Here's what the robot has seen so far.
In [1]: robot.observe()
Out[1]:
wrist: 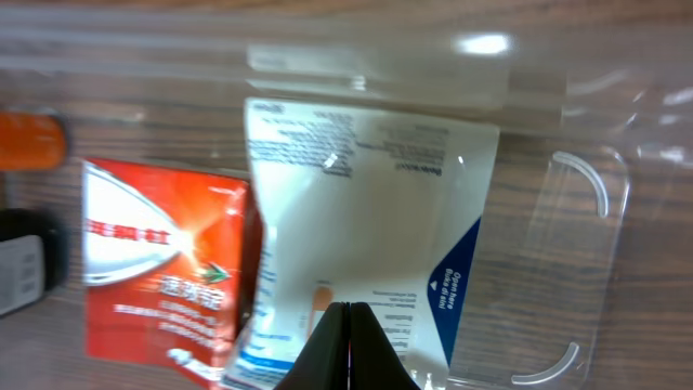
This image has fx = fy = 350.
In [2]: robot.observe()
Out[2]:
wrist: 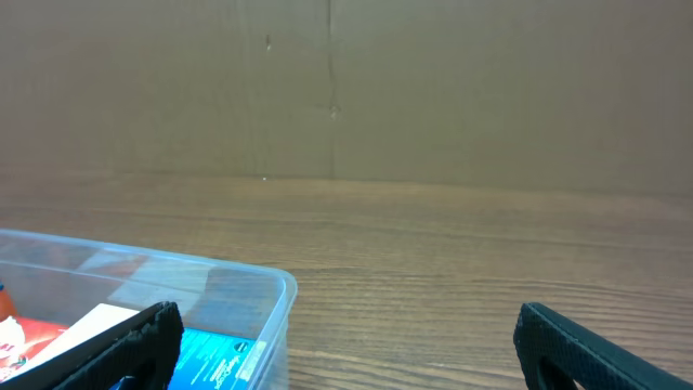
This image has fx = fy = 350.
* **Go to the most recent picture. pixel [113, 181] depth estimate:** 25.6 in.
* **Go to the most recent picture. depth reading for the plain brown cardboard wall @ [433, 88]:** 21.9 in.
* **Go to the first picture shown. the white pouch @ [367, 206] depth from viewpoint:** 4.6 in.
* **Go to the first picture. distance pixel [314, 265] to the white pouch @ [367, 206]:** 1.1 in.
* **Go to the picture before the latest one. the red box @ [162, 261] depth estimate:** 5.2 in.
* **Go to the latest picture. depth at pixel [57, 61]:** 24.3 in.
